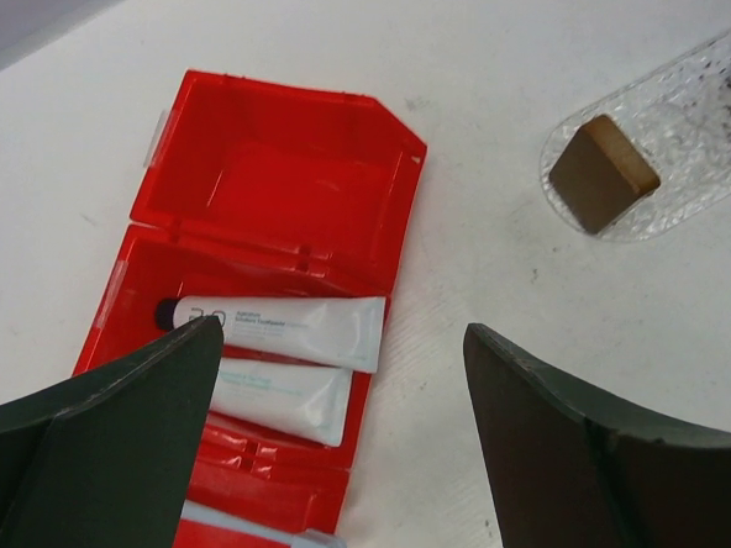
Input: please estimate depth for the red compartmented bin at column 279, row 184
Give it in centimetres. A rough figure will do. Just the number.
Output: 40
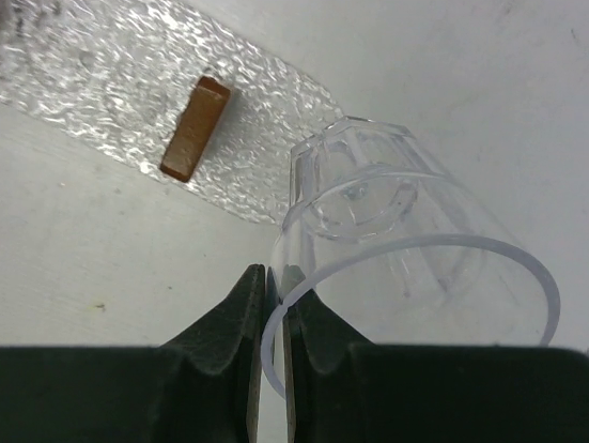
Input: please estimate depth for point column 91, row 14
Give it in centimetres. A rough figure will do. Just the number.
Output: 28
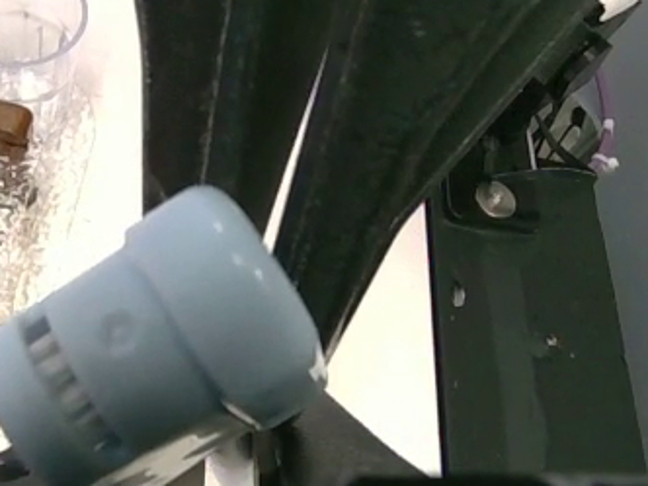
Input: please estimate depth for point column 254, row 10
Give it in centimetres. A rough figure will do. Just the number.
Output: 7
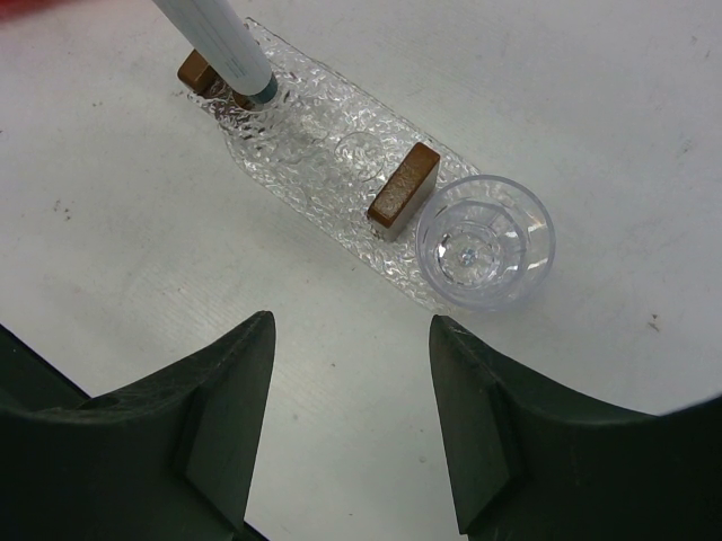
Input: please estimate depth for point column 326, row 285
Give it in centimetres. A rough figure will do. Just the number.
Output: 37
